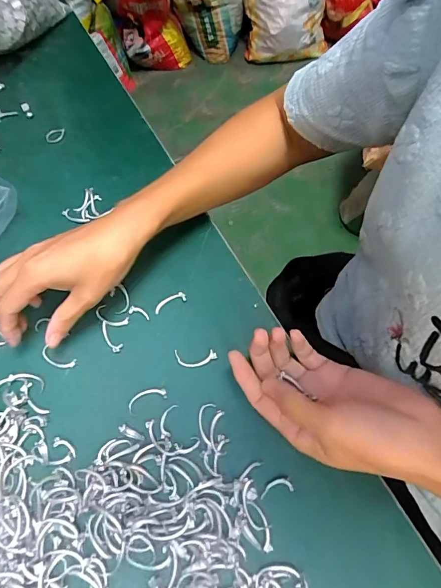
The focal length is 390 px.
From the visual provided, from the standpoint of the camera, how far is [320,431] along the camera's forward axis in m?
0.247

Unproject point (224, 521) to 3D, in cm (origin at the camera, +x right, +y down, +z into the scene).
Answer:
(0.1, 15.1, 28.4)

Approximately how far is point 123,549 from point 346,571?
0.146 metres

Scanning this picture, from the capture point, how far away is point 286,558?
27.9 centimetres

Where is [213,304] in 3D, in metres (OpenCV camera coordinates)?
(-0.007, 0.007, 0.347)

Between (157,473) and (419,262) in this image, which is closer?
(419,262)

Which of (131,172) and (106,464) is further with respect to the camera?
(131,172)

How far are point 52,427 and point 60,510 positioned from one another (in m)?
0.056

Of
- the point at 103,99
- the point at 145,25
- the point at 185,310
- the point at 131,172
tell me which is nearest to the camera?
the point at 185,310

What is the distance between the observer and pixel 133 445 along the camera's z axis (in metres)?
0.304

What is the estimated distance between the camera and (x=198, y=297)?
0.348m

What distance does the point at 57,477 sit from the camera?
11.57 inches

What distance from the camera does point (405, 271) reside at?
24.9 cm

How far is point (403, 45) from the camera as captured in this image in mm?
217

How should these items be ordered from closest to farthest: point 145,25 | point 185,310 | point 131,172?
point 185,310
point 131,172
point 145,25

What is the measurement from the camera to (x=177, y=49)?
5.071 ft

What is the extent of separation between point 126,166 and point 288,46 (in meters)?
1.485

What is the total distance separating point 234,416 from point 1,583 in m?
0.182

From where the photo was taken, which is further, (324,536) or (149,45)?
(149,45)

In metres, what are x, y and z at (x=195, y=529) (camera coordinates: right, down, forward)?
(-0.018, 0.155, 0.283)

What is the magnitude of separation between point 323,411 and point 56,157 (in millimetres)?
373

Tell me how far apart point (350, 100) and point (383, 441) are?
0.760ft

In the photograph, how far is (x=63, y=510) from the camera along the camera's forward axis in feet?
0.934
